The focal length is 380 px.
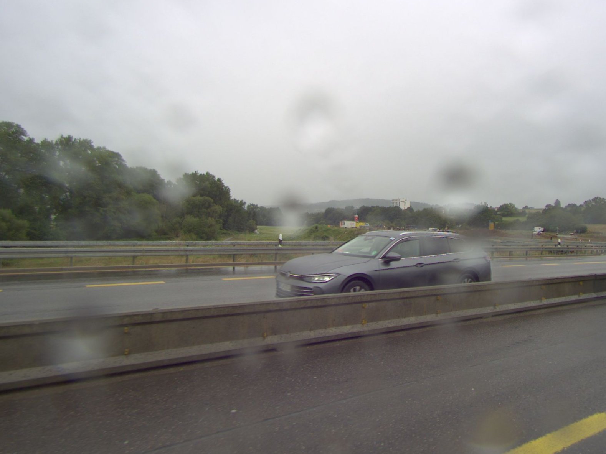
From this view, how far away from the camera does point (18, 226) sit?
3129 inches

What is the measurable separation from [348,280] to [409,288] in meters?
1.11

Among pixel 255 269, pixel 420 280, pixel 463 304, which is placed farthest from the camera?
pixel 255 269

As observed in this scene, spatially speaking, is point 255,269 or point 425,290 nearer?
point 425,290

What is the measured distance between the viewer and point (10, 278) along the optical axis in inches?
503

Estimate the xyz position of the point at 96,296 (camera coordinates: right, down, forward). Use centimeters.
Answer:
(-742, 242, 1389)

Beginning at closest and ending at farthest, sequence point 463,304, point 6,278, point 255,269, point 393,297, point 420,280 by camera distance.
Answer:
point 393,297, point 463,304, point 420,280, point 6,278, point 255,269

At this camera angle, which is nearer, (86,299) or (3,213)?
(86,299)

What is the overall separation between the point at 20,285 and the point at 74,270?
1.63m

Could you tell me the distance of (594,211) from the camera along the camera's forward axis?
294 inches

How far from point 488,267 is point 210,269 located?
36.5 ft

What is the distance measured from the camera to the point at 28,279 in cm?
1300

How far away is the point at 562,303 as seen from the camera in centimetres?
761

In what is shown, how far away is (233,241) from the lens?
1657 cm

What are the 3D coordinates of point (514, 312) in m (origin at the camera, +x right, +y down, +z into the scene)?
(4.01, 1.56, 7.02)

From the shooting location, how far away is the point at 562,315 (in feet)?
22.2

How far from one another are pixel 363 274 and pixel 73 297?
11.5 m

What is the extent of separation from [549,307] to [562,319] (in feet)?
2.33

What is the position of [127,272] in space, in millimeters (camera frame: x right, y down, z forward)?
(-6547, 1632, 14388)

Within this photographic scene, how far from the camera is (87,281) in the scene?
13747mm

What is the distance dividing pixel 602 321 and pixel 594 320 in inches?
44.9

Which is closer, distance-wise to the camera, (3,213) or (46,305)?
(46,305)

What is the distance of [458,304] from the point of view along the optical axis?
634 cm
